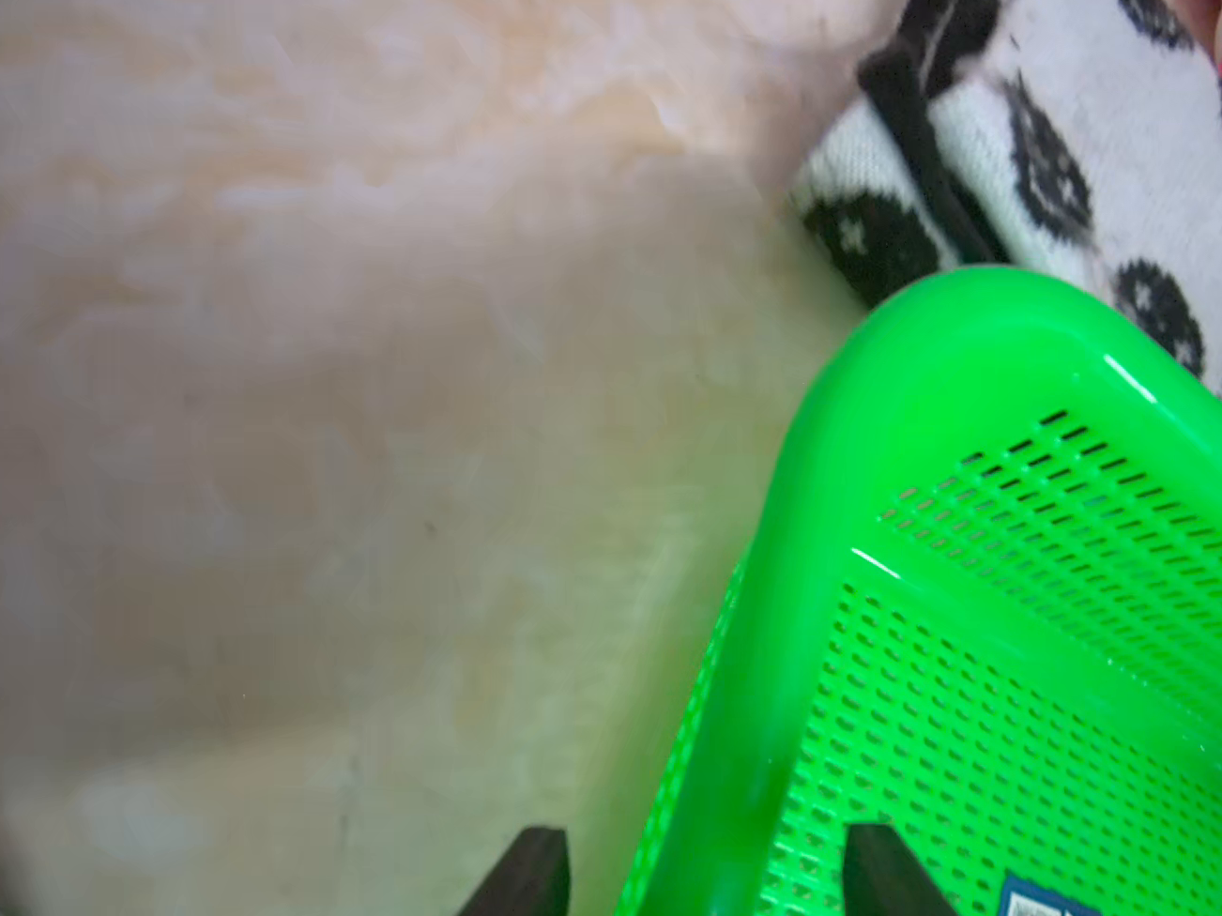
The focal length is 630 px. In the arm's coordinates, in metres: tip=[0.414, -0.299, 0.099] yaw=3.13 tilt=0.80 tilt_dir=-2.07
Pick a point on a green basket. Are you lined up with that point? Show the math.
Green basket: at (1066, 646)
Spot straight below the gripper: (702, 857)
Offset right in the picture ~ 0.167 m
Offset up in the picture ~ 0.029 m
Picture right, in the arm's axes = (cos(yaw), sin(yaw)) = (cos(3.13), sin(3.13)) = (-1.000, 0.012)
Picture up, in the arm's axes = (-sin(yaw), cos(yaw)) = (-0.012, -1.000)
Move = offset right * picture right + offset up * picture up = 0.167 * (-1.000, 0.012) + 0.029 * (-0.012, -1.000) = (-0.167, -0.027) m
New position = tip + move = (0.414, -0.299) + (-0.167, -0.027) = (0.247, -0.326) m
Distance to move = sqrt((-0.167)**2 + (-0.027)**2) = 0.169 m
Lined up (within 0.02 m)? 0.169 >= 0.02, so no
